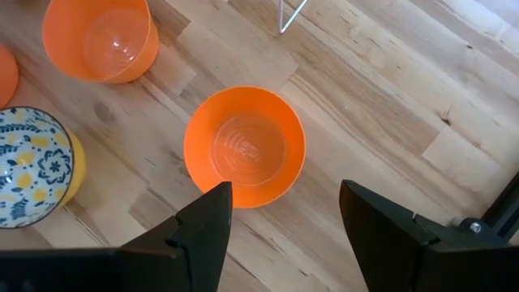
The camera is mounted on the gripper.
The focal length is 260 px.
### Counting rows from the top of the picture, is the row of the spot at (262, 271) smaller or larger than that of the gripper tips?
Larger

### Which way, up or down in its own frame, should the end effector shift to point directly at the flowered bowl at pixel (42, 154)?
down

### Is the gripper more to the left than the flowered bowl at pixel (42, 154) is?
No

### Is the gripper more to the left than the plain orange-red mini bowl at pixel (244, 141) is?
No

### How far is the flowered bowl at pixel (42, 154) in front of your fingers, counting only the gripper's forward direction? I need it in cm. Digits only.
18.8

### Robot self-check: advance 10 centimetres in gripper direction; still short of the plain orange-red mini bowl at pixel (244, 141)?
Yes

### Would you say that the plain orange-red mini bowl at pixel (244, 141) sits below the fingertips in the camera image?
No

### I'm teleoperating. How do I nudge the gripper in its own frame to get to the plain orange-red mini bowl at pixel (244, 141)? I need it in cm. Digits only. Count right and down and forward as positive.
(-3.5, 4.4, 18.7)

